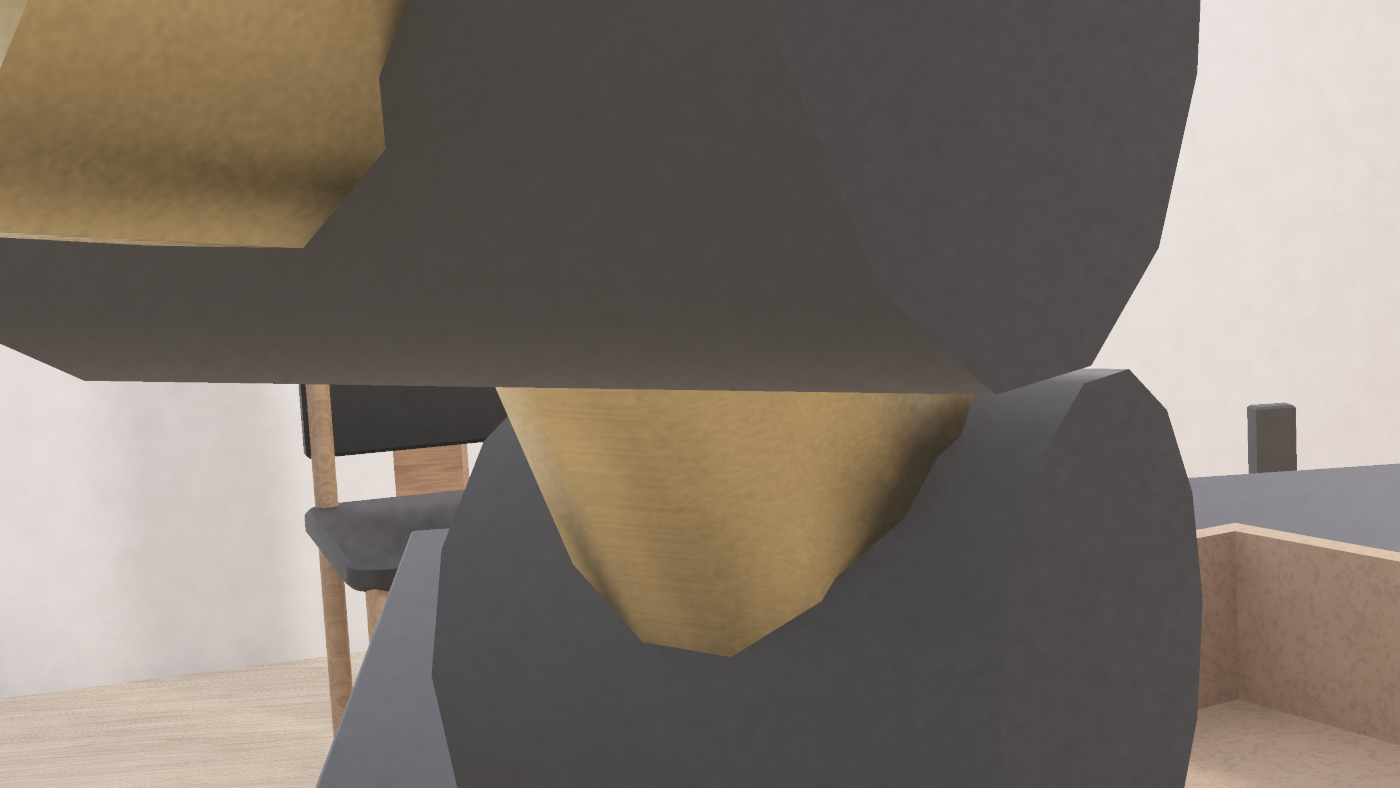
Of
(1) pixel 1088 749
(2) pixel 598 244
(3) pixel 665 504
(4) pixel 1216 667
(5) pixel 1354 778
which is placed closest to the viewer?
(2) pixel 598 244

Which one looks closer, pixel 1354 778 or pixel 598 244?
pixel 598 244

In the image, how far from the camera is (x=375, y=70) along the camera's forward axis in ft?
0.477

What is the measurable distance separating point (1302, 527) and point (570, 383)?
1.061 meters

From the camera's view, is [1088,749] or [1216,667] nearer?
[1088,749]

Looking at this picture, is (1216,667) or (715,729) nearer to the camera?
(715,729)

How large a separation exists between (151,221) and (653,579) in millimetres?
175

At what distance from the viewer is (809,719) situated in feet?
1.019

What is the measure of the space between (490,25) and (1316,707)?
70.0 centimetres

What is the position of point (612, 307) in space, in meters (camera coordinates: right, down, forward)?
(-0.007, -0.007, 0.157)

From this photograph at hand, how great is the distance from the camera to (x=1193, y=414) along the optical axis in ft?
13.150

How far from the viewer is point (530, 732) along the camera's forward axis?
0.344m

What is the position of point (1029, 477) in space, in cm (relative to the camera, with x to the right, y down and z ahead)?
(5.2, 1.3, 30.5)

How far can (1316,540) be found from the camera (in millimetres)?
772

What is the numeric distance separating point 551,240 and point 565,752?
0.668ft

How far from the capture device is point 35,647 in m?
3.315

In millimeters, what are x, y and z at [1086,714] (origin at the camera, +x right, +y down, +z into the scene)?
(66, 54, 325)

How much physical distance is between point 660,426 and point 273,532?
323.0 centimetres

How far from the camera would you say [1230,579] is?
80.0 cm

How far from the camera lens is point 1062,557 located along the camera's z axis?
1.032 ft

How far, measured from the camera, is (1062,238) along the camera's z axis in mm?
174

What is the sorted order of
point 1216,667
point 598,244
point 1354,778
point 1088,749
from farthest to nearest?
point 1216,667, point 1354,778, point 1088,749, point 598,244

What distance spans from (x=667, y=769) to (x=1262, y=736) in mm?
487
